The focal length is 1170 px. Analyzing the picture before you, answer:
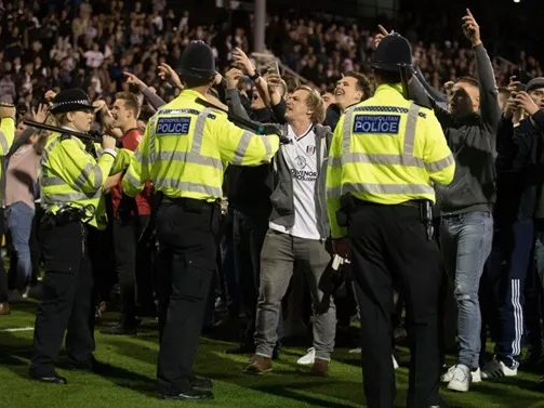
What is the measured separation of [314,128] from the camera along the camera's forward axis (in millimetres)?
9331

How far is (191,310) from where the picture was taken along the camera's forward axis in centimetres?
793

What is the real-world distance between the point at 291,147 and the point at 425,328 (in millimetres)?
2549

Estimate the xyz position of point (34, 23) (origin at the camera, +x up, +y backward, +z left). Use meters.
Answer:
(3.62, -23.59, 4.76)

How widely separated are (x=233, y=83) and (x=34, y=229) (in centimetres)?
565

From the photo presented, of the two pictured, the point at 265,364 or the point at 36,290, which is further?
the point at 36,290

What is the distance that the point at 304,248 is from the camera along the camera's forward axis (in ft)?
29.9

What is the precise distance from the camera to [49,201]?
8684 millimetres

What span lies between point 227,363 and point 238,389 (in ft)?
3.88

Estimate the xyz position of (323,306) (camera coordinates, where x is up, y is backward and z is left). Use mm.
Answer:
(-800, -9134, -404)

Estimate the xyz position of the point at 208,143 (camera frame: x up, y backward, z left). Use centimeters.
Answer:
(41, -793, 43)

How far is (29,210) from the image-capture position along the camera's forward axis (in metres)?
13.7

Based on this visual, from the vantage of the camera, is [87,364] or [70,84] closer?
[87,364]

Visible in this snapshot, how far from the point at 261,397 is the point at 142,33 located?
17.8 meters

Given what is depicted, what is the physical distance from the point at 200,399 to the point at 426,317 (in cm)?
172

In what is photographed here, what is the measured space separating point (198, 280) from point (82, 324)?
58.6 inches

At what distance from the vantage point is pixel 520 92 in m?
8.02

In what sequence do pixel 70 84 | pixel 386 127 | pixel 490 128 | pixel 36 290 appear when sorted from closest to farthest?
pixel 386 127, pixel 490 128, pixel 36 290, pixel 70 84

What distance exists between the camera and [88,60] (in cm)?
2335

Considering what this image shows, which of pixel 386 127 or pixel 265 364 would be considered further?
pixel 265 364

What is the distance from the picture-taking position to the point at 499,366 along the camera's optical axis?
29.7ft

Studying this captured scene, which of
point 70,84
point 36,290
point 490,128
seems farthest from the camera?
point 70,84

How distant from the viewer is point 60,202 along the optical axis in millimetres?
8643
